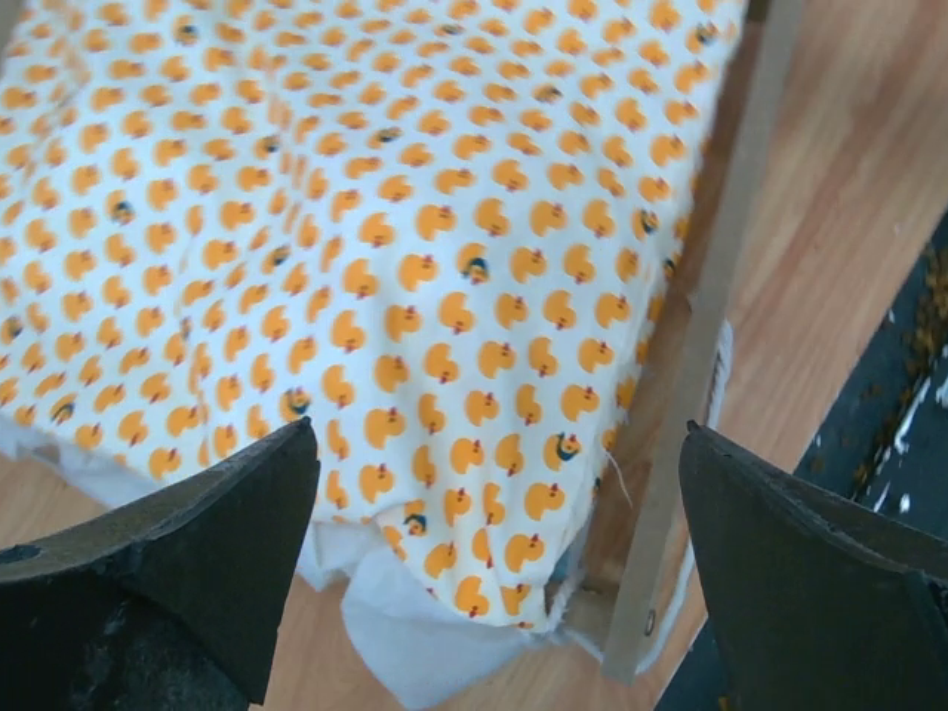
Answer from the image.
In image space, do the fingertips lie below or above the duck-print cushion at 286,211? In the picture, the fingertips are below the duck-print cushion at 286,211.
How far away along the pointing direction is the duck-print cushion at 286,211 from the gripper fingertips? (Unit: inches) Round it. Close to 7in.
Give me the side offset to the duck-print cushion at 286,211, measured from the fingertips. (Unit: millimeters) My estimate is 105mm left.
